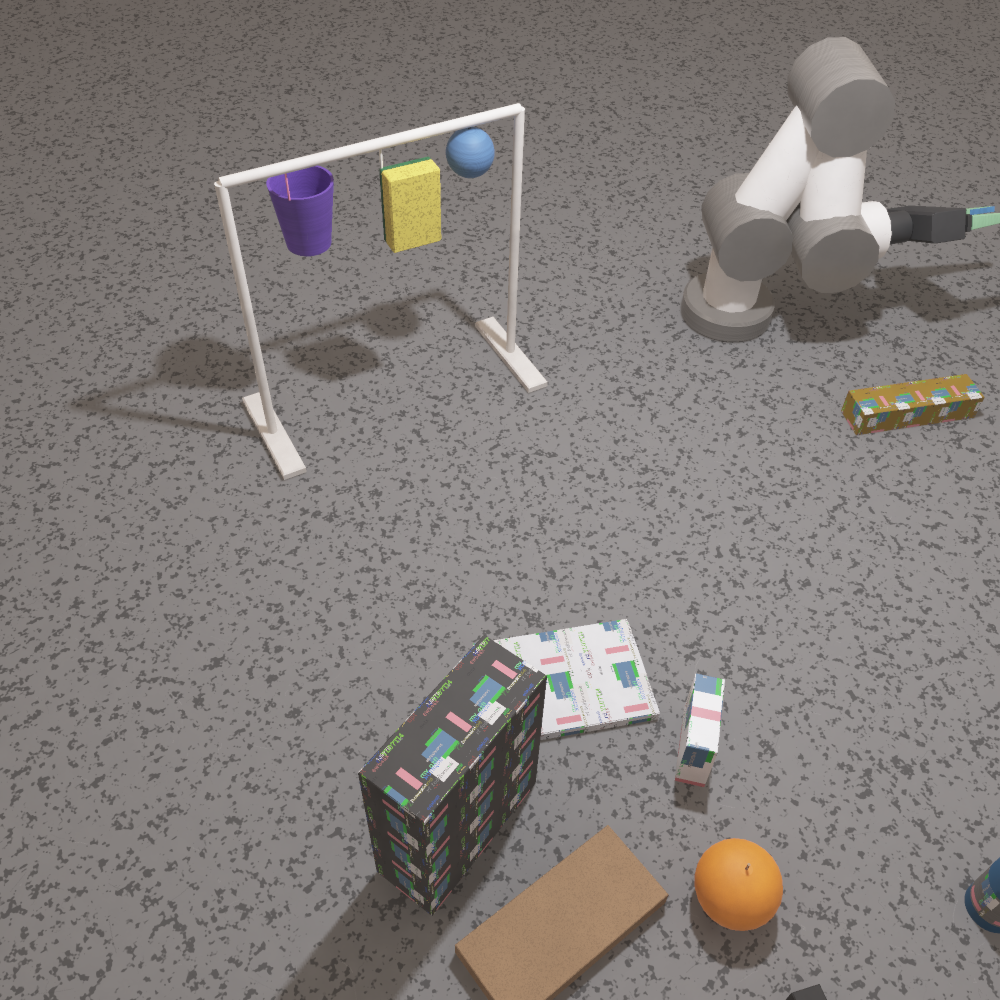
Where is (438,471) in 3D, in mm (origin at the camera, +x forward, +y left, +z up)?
(1286, 79, 37)

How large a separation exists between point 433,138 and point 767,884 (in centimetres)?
142.2

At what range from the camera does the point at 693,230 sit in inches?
65.08

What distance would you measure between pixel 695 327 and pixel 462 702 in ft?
2.728

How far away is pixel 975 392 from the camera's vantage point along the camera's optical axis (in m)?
1.348

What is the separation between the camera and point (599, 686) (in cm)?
106.9

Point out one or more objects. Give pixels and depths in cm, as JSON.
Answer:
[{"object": "box", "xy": [700, 730], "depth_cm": 96.8}, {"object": "ball", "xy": [470, 152], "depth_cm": 113.4}]

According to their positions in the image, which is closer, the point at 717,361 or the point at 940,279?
the point at 717,361

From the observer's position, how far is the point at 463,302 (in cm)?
151.5

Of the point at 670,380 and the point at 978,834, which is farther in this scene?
the point at 670,380

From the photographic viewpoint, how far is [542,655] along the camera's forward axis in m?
1.093

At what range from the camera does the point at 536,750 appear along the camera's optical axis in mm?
946

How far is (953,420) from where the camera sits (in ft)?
4.483

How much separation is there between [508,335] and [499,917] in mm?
786

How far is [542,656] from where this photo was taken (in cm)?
109.2

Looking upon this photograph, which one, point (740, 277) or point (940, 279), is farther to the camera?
point (940, 279)

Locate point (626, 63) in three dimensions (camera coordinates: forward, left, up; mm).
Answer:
(2037, -257, 888)

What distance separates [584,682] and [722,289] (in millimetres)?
656
